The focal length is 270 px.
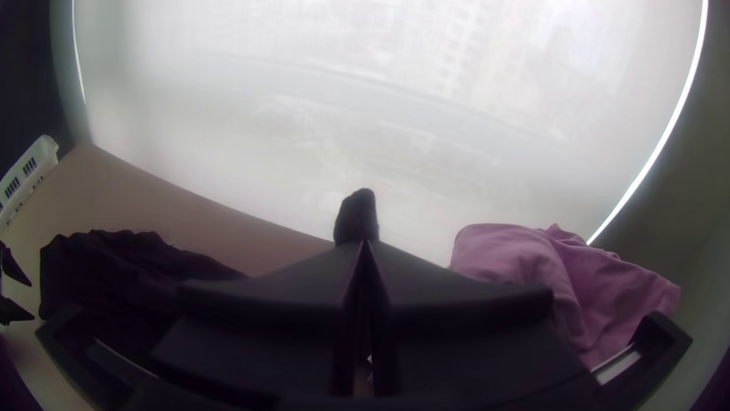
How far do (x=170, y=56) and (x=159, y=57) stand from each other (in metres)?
0.050

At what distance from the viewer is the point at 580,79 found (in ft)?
1.073

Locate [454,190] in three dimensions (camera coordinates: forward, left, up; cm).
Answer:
(54.5, -18.9, 3.0)

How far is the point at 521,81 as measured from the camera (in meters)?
0.373

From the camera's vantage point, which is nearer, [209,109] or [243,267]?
[243,267]

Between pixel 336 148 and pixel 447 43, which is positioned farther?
pixel 336 148

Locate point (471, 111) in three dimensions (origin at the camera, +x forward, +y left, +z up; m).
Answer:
(0.432, -0.192, 0.165)

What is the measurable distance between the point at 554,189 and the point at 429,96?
0.351m

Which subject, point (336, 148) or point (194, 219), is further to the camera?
point (336, 148)

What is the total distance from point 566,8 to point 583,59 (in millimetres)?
98

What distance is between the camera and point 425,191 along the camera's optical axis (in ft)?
1.853

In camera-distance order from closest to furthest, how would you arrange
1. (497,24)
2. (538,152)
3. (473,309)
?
(473,309) < (497,24) < (538,152)

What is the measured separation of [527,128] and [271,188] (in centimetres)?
59.1

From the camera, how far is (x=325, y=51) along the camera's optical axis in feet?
1.381

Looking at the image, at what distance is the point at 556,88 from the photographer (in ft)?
1.168

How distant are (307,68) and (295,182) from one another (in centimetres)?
26.9

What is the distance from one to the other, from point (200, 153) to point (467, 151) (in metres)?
0.664

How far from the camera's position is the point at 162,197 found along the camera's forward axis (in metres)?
0.427

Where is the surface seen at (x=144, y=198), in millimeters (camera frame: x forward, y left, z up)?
(412, 453, -1)

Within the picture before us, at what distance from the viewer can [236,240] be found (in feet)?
1.359

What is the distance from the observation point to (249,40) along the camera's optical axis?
1.388 ft

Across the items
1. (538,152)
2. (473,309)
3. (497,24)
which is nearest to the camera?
(473,309)

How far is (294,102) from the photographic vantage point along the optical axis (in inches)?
19.50
